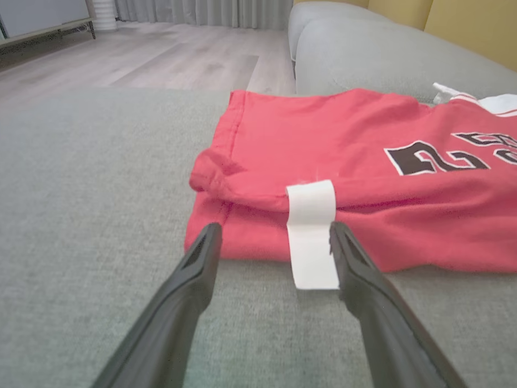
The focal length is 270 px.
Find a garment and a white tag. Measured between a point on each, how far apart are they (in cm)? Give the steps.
Garment: pixel (482, 183), depth ~ 14.8 cm
White tag: pixel (312, 197), depth ~ 14.2 cm
Gap in the image plane ~ 9.6 cm
Depth gap = 14.8 - 14.2 = 0.6 cm
Straight-line distance = sqrt(gap in the image plane**2 + depth gap**2) = sqrt(9.6**2 + 0.6**2) = 9.6 cm
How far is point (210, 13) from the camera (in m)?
3.038
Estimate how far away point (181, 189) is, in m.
0.182
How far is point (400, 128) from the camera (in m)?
0.258
